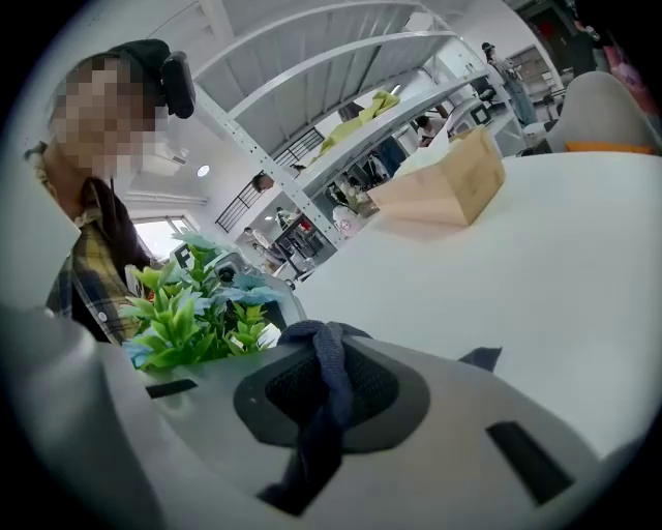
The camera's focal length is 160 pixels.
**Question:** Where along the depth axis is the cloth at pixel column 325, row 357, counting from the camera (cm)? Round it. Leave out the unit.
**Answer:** 7

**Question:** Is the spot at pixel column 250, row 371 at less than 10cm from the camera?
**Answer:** Yes.

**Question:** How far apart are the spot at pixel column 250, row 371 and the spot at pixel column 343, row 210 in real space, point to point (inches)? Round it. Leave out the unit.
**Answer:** 31

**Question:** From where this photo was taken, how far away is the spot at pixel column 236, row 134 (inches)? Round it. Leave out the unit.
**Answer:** 18

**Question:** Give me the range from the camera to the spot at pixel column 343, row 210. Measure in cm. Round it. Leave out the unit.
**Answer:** 77

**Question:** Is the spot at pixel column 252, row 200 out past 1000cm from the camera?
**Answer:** No.

